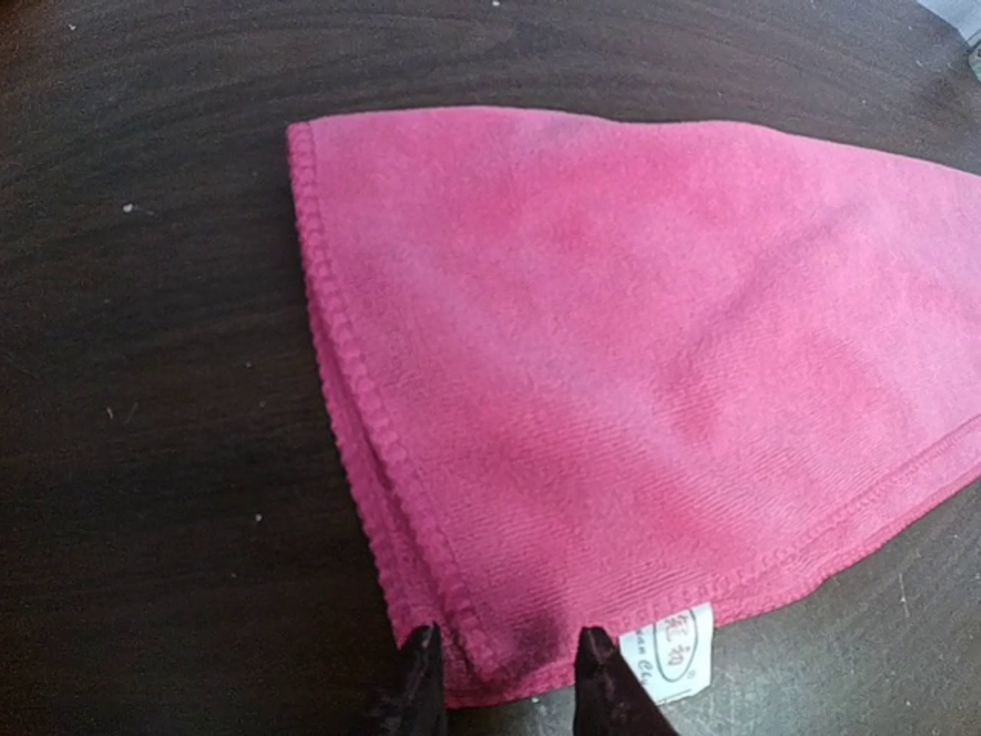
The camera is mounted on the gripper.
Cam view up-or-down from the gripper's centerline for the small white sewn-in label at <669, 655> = Down
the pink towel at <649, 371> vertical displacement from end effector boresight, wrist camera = Up: 3.9 cm
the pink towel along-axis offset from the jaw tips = 5.1 cm
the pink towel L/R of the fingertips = Right
